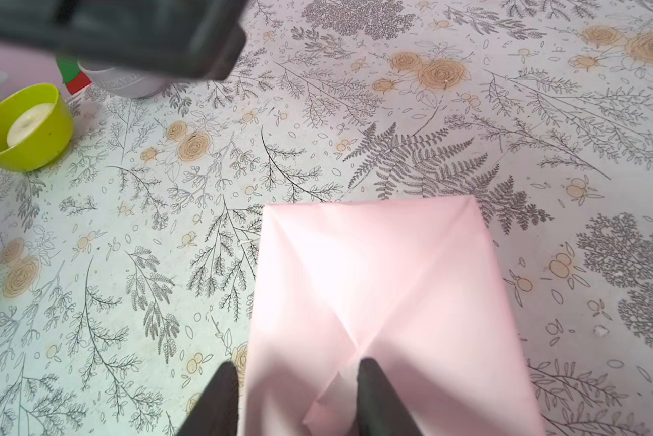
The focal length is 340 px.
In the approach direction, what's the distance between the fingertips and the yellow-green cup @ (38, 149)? about 12.0 inches
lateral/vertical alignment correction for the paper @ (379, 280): right 1.1 inches, then up 0.6 inches
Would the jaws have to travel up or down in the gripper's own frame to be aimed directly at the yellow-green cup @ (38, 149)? down
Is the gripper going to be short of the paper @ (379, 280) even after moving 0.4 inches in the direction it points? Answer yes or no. yes
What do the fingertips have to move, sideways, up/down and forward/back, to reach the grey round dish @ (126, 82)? left 7.6 inches, then up 0.4 inches, then forward 13.5 inches
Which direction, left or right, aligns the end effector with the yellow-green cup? left
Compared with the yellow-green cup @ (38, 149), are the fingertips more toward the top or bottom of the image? bottom
